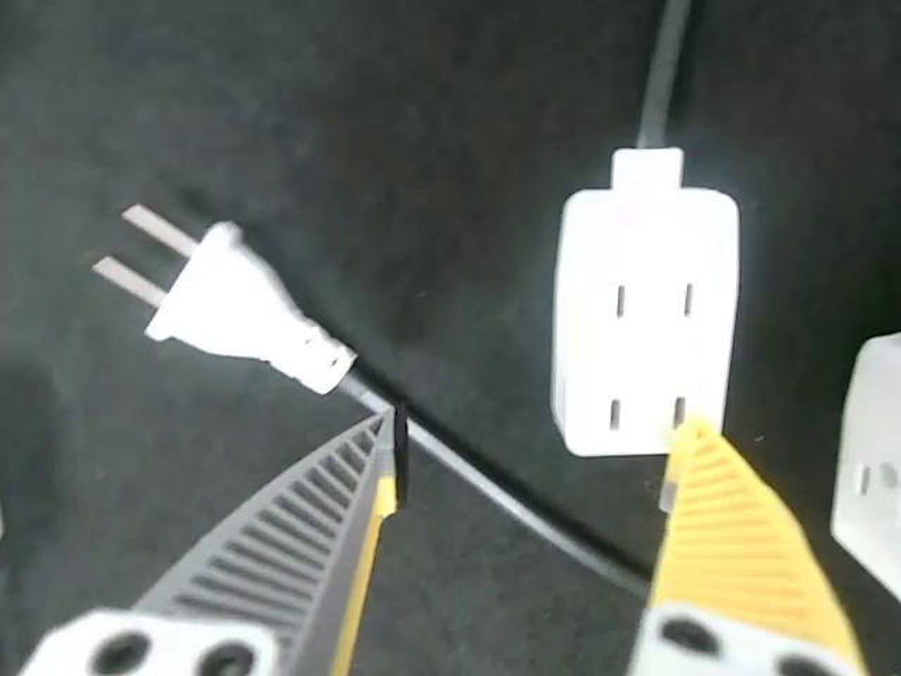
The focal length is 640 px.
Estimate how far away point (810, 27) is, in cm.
11.3
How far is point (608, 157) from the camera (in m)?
0.12
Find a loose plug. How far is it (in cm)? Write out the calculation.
Position in the image: (225, 306)
Edges: (211, 352), (246, 245)
Apparent size = √((246 - 211)² + (352 - 245)²) = 113 px
Actual size ≈ 2.3 cm
Depth = focal length × actual size / apparent size = 640 × 2.3 / 113 = 13.0 cm
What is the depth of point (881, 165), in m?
0.12
